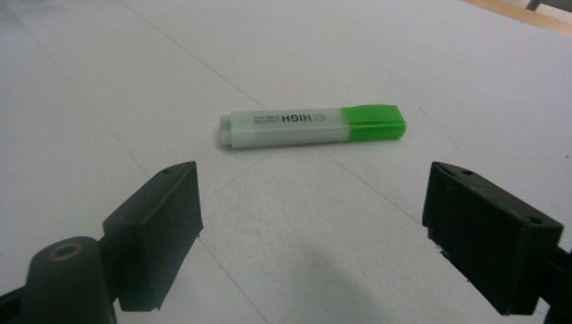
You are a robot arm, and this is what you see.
gripper opening for the highlighter at (x=313, y=126) - 2.3 centimetres
the highlighter at (x=313, y=126) length estimate - 12.1 centimetres
depth at the highlighter at (x=313, y=126) - 18.8 centimetres
